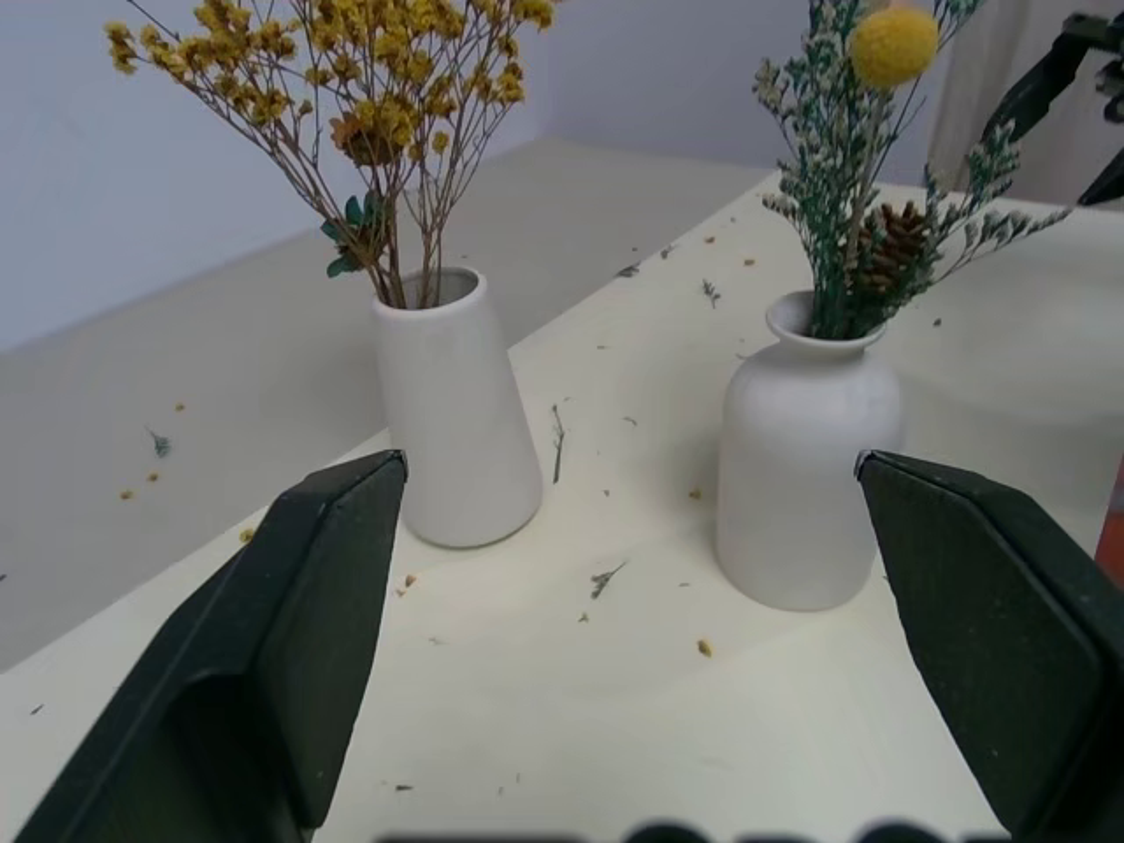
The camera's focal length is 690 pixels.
the pinecone near (x=907, y=236) how wide
[centimeters]

2.1

How long is the pinecone near (x=907, y=236), measured along its longest visible side (centimeters)?

3.0

